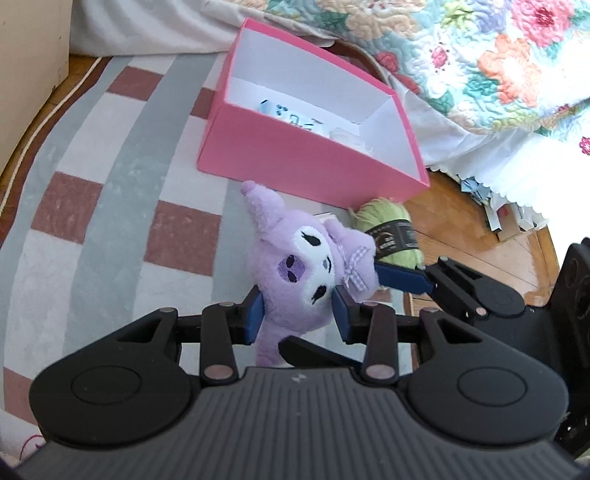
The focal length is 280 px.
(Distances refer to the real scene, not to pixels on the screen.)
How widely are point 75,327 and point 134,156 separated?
7.51 inches

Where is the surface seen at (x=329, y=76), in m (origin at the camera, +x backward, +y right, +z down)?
(-0.399, 0.052, -0.249)

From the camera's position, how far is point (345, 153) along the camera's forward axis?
0.28 m

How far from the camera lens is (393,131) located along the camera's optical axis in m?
0.42

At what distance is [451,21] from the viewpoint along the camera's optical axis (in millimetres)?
305

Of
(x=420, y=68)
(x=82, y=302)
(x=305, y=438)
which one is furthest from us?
(x=420, y=68)

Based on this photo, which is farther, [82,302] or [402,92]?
[402,92]

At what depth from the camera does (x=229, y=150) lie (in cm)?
27.2

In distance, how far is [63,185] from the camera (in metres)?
0.21

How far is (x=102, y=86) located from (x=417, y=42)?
1.561ft

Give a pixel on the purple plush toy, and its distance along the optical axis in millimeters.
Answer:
(295,281), 131 millimeters

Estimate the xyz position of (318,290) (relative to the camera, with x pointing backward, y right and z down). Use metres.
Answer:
(-0.132, 0.010, 0.029)

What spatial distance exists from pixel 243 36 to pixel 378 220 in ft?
1.06

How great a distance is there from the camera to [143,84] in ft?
1.00

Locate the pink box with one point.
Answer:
(313, 163)

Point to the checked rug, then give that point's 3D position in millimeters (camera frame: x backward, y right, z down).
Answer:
(111, 192), at (-235, -191, -38)

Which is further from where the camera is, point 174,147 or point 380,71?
point 380,71

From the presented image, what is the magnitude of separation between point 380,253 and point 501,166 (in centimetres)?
53.8

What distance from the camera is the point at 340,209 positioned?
15.53 inches

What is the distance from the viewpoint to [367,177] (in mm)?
323
